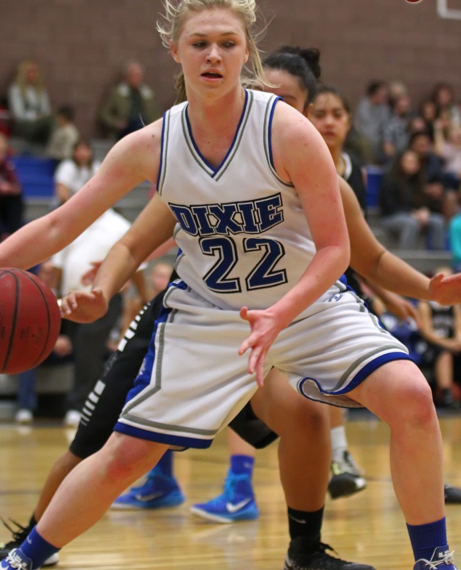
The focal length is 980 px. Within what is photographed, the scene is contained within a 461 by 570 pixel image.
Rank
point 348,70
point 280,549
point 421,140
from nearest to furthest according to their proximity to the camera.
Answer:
point 280,549 < point 421,140 < point 348,70

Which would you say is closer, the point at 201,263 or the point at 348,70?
the point at 201,263

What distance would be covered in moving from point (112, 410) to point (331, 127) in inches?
55.7

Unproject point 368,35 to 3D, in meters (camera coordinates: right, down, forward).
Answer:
(1.99, -3.61, 14.13)

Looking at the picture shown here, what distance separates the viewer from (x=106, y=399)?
3186mm

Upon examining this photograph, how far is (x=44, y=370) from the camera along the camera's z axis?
8.14 metres

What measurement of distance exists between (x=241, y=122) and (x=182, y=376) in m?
0.67

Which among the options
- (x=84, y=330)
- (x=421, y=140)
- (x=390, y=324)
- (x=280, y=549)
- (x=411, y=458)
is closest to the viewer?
(x=411, y=458)

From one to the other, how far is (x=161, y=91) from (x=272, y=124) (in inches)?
431

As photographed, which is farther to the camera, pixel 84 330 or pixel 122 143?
pixel 84 330

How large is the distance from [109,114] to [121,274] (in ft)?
32.1

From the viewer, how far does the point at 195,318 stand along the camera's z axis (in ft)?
8.45

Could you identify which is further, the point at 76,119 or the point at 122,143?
the point at 76,119

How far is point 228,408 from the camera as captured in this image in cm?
245

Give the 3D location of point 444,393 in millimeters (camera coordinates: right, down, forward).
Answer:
(1955, 993, 8909)

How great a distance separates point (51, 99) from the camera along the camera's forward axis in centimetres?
1253

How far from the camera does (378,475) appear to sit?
5.12 m

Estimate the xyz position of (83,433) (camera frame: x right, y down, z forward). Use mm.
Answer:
(-477, 483, 3175)

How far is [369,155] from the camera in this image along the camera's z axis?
12.7m

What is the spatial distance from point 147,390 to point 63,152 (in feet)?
29.5

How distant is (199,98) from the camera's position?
249cm

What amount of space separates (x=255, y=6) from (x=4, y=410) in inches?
242

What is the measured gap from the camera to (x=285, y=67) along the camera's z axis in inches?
124
